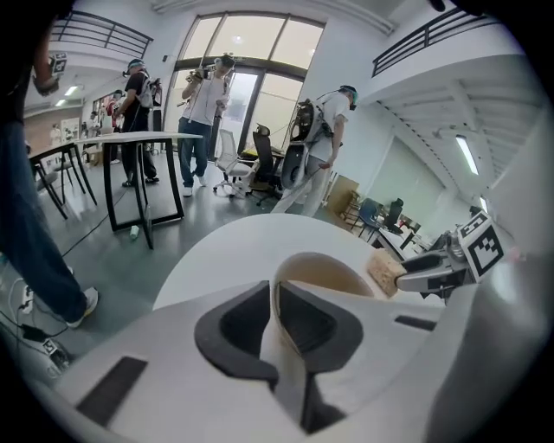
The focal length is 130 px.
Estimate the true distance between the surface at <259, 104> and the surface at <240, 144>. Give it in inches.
Roughly 41.1 in.
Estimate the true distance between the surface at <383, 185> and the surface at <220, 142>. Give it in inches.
Roughly 172.4 in.
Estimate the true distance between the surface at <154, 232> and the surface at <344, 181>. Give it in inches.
Roughly 134.9 in.
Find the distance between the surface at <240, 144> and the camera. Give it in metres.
Roughly 2.789 m.
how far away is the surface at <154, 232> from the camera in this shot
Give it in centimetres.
Roughly 84.3 cm.
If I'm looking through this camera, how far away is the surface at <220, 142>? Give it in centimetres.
Roughly 275.1 cm.
